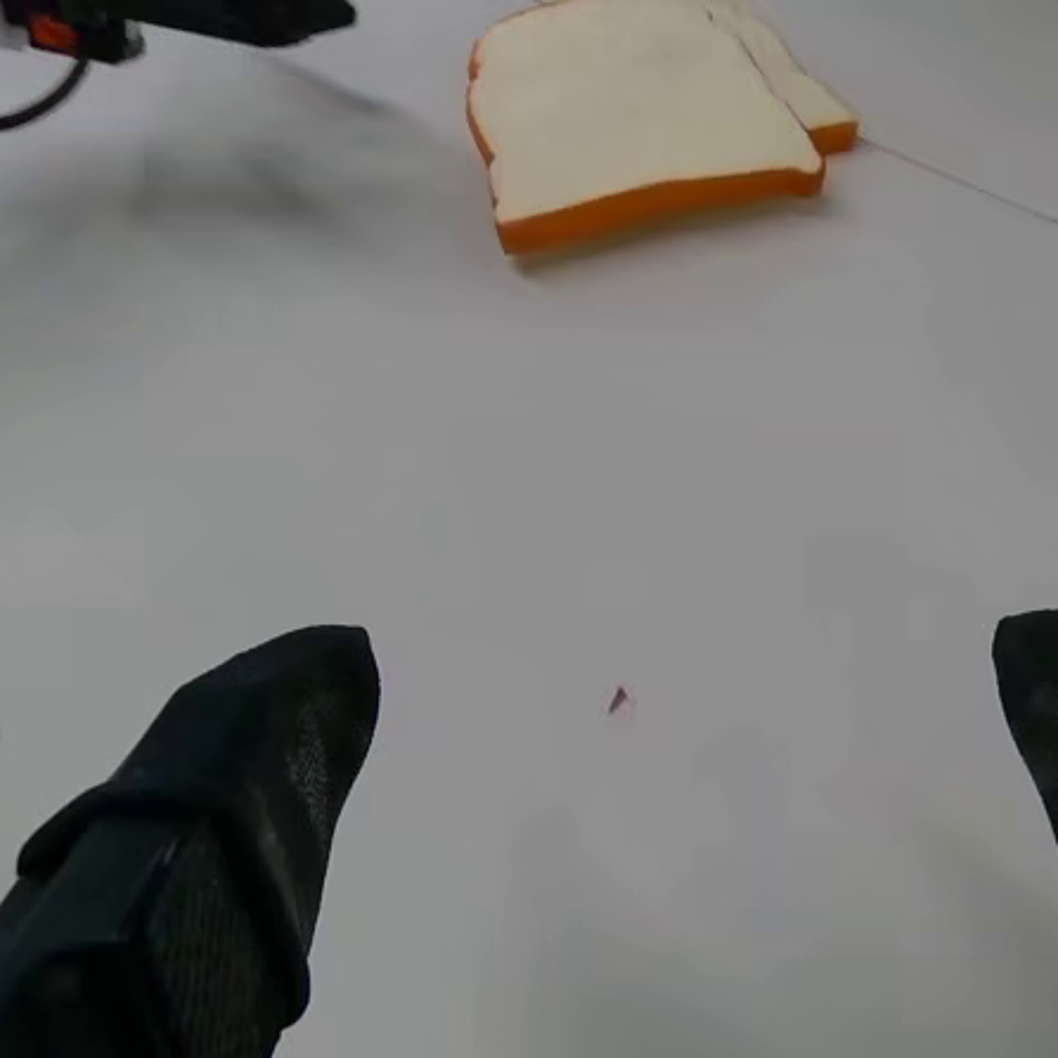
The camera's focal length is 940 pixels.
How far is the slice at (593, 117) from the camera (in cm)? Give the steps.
Actual size ≈ 10.7 cm
Edges: (478, 141), (766, 82)
Size in the image = √((766 - 478)² + (141 - 82)²) = 294 px
Depth = focal length · actual size / size in the image = 940 · 10.7 / 294 = 34.2 cm
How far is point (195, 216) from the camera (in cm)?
34.1
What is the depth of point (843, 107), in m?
0.334
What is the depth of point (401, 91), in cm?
38.7
